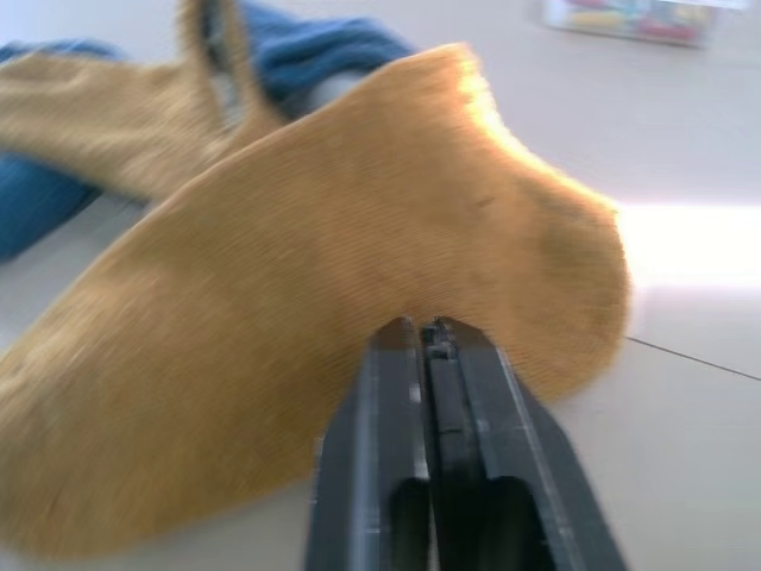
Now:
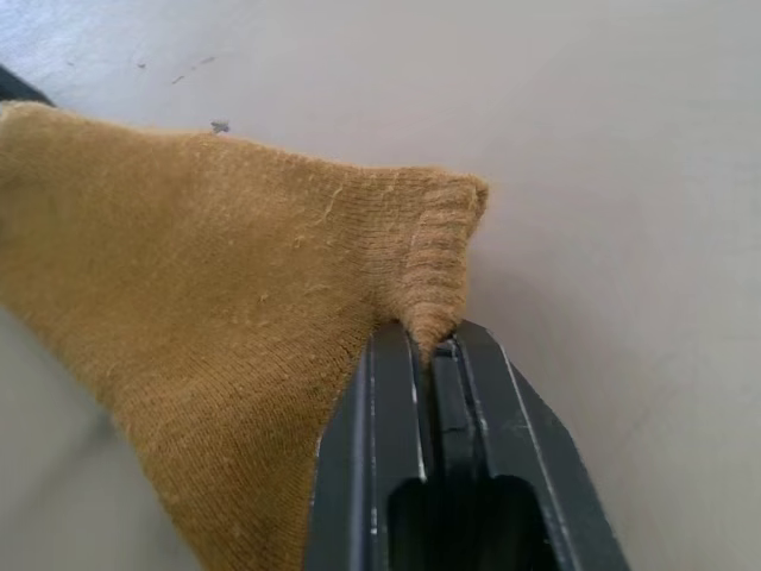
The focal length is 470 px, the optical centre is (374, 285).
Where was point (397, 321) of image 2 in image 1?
moved
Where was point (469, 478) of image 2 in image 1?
on the gripper
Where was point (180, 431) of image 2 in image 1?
moved
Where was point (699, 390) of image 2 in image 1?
out of view
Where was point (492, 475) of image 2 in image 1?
on the gripper
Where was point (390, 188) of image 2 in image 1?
moved
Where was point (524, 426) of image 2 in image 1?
on the gripper
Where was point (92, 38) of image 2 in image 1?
out of view
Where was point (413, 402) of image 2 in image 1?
on the gripper
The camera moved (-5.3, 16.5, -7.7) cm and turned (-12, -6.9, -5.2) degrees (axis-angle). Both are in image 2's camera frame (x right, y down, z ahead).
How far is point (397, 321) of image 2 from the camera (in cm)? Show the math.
Match in image 1: it moved, so can't triangulate
Depth by eye ≈ 9.1 cm
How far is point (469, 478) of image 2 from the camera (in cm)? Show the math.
Match in image 1: it moves with the camera, so can't triangulate
Depth by eye ≈ 6.0 cm
